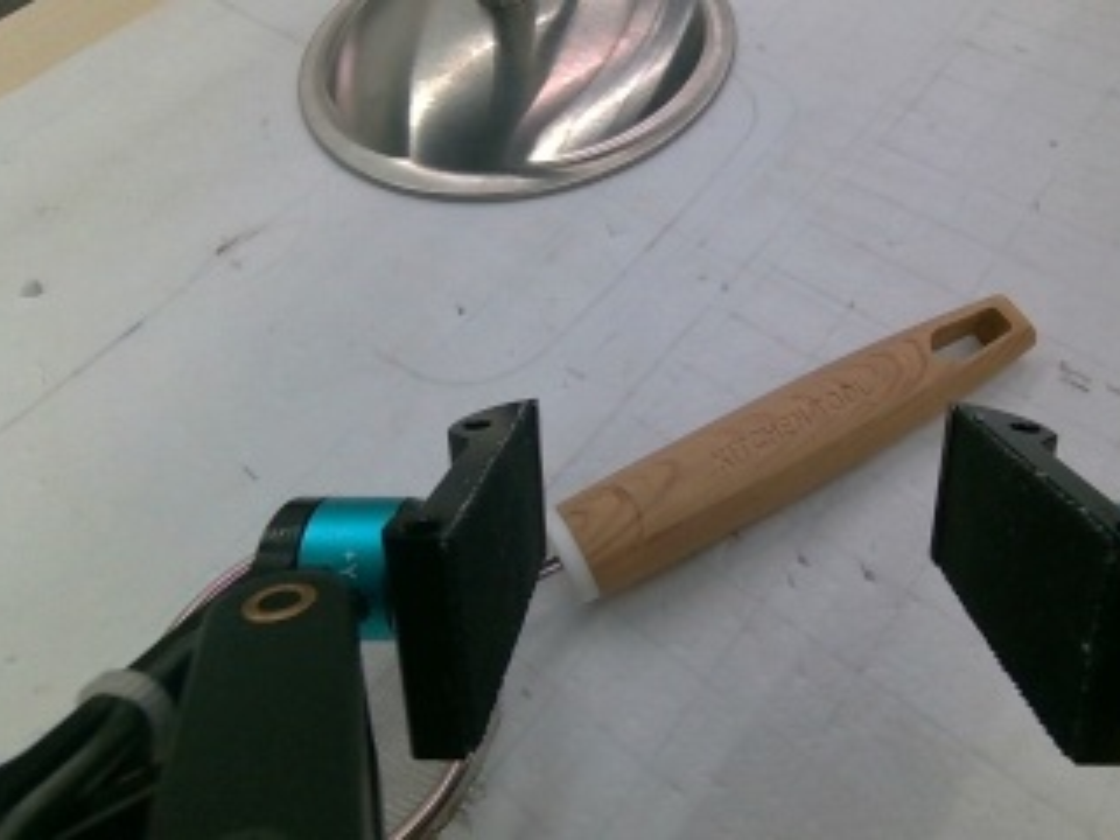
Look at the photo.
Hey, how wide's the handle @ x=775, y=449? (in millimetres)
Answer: I'd put it at 22mm.
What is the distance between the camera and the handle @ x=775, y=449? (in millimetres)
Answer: Somewhere near 160mm.
